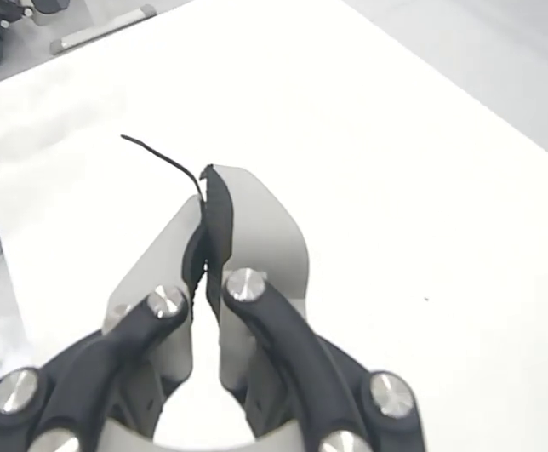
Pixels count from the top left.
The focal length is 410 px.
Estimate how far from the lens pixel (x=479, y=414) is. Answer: Depth: 0.355 m.
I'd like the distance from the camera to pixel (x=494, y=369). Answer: I'd estimate 0.370 m.
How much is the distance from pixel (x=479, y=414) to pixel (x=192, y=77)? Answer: About 0.480 m apart.
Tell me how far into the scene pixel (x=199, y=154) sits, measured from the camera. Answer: The camera is 0.458 m from pixel (x=199, y=154).
